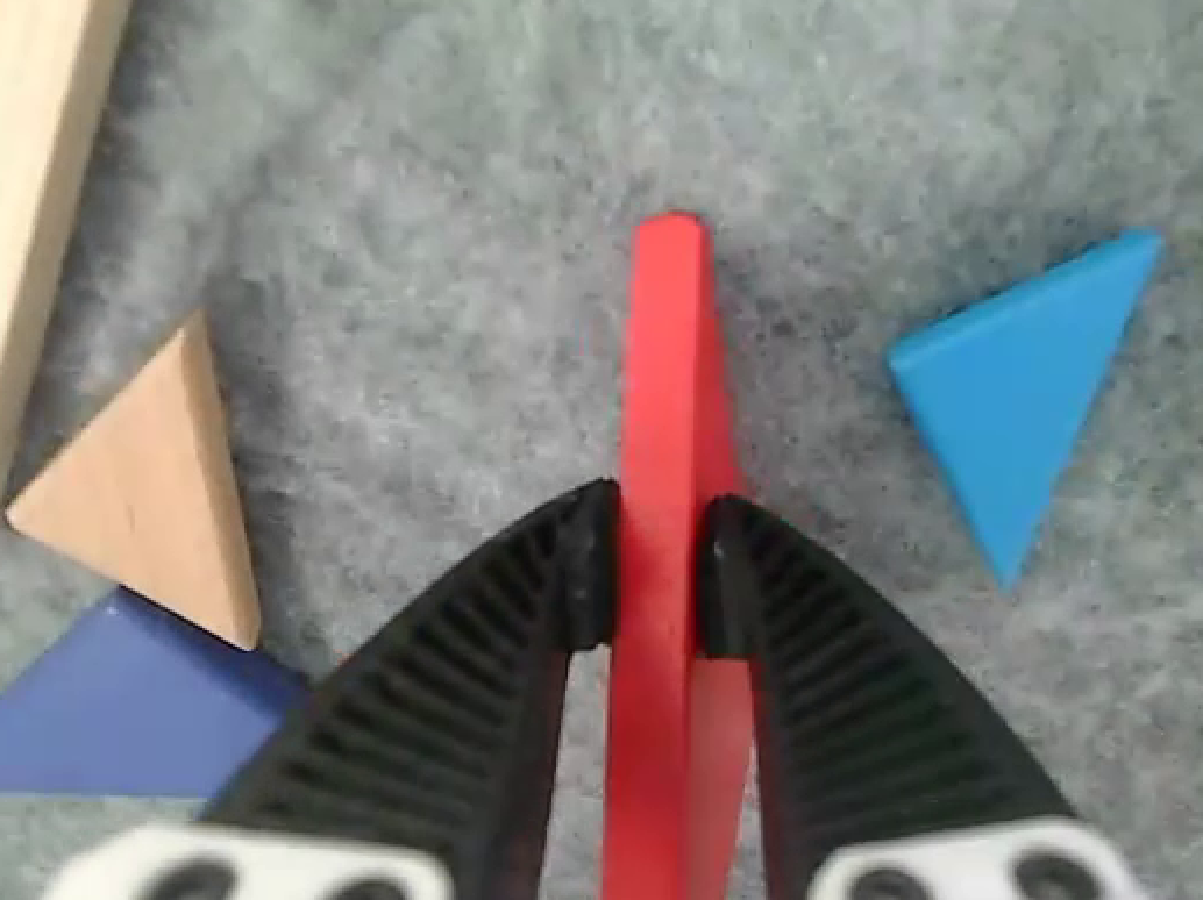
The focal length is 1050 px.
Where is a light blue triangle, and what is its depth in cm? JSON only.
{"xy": [1015, 391], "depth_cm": 12.7}
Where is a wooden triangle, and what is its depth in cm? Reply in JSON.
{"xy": [152, 484], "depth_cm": 12.7}
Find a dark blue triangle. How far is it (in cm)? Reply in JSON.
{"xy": [124, 705], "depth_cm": 14.0}
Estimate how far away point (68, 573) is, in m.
0.14
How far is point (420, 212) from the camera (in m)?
0.13
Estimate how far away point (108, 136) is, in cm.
12.1
